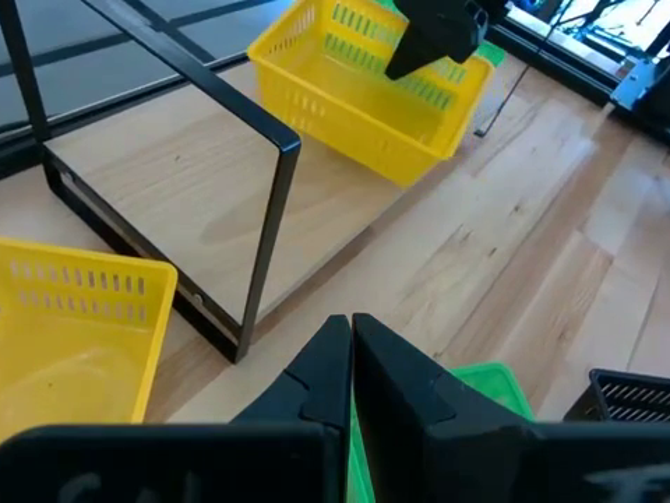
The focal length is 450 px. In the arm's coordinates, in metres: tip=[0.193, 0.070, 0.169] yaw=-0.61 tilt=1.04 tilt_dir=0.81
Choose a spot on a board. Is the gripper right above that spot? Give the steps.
Board: pixel (177, 182)
Where the gripper would land: (245, 492)
Error right in the image ≈ -0.070 m
Error up in the image ≈ 0.187 m
Image right, in the arm's axes = (cos(yaw), sin(yaw)) = (cos(-0.61), sin(-0.61)) = (0.820, -0.573)
Image up, in the arm's axes = (-sin(yaw), cos(yaw)) = (0.573, 0.820)
Move = error right × image right + error up × image up = -0.070 × (0.820, -0.573) + 0.187 × (0.573, 0.820) = (0.050, 0.193) m
New position = tip + move = (0.193, 0.070) + (0.050, 0.193) = (0.243, 0.263) m
Distance to move = √(0.050² + 0.193²) = 0.199 m
Lined up (within 0.02 m)? 0.199 ≥ 0.02, so no
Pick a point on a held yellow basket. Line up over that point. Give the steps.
Held yellow basket: pixel (376, 85)
Where the gripper would land: (245, 492)
Error right in the image ≈ 0.080 m
Error up in the image ≈ 0.321 m
Image right, in the arm's axes = (cos(yaw), sin(yaw)) = (cos(-0.61), sin(-0.61)) = (0.820, -0.573)
Image up, in the arm's axes = (-sin(yaw), cos(yaw)) = (0.573, 0.820)
Move = error right × image right + error up × image up = 0.080 × (0.820, -0.573) + 0.321 × (0.573, 0.820) = (0.250, 0.217) m
New position = tip + move = (0.193, 0.070) + (0.250, 0.217) = (0.443, 0.287) m
Distance to move = √(0.250² + 0.217²) = 0.331 m
Lined up before moving (within 0.02 m)? 0.331 ≥ 0.02, so no
